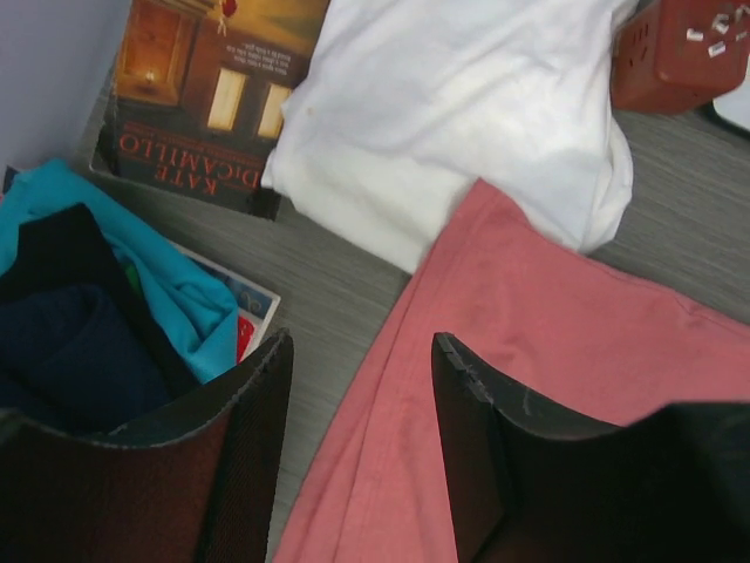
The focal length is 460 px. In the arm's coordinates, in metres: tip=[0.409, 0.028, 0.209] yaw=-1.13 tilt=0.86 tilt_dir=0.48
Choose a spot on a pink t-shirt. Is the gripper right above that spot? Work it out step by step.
Pink t-shirt: pixel (605, 340)
Spot straight below the gripper: (379, 302)
Offset right in the image: about 0.167 m
Offset up in the image: about -0.028 m
Image right, in the arm's axes = (cos(yaw), sin(yaw)) = (cos(-1.13), sin(-1.13)) = (0.427, -0.904)
Image up, in the arm's axes = (-sin(yaw), cos(yaw)) = (0.904, 0.427)
Move = offset right * image right + offset up * image up = 0.167 * (0.427, -0.904) + (-0.028) * (0.904, 0.427) = (0.046, -0.163) m
Goal = tip + move = (0.409, 0.028) + (0.046, -0.163) = (0.455, -0.135) m
Length of the move = sqrt(0.046^2 + (-0.163)^2) = 0.169 m
Lined up (within 0.02 m)? 0.169 >= 0.02, so no
